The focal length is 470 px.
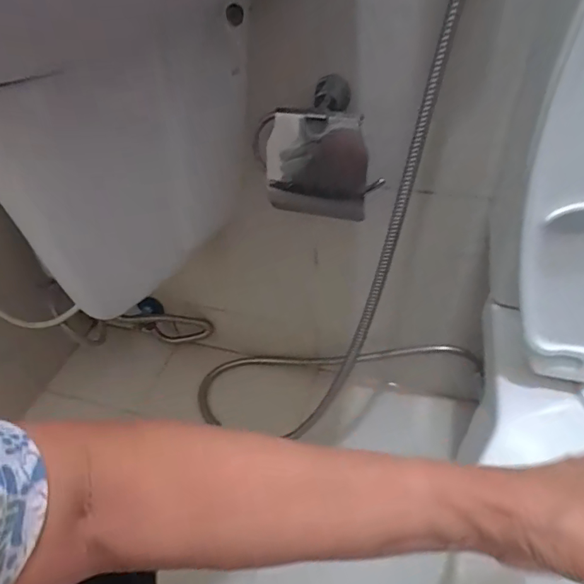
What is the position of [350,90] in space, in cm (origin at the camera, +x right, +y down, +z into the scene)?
(6.4, -22.1, 51.1)

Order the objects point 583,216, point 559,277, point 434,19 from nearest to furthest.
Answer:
point 583,216
point 559,277
point 434,19

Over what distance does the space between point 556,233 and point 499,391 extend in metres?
0.15

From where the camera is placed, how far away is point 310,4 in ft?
1.53

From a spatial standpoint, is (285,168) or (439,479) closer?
(439,479)

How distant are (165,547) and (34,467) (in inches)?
3.10

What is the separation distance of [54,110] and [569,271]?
1.273ft

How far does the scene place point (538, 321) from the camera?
1.164ft

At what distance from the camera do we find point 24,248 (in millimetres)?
690

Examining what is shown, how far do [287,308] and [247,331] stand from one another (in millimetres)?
107

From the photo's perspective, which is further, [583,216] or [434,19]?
[434,19]

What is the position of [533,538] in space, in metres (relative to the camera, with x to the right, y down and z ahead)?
(0.103, 0.105, 0.199)

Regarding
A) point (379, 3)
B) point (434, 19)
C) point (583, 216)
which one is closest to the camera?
point (583, 216)

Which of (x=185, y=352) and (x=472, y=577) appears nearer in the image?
(x=472, y=577)

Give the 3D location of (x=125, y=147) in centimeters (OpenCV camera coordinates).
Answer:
(-15.2, -13.1, 42.5)

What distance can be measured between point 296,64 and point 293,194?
0.509 ft

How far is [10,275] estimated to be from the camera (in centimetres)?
70.3

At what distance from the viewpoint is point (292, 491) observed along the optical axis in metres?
0.24

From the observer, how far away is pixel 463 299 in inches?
26.04

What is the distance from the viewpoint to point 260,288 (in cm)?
81.6

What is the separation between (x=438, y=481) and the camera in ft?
0.74

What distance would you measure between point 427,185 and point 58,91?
0.39 metres

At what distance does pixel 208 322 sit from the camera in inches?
35.37
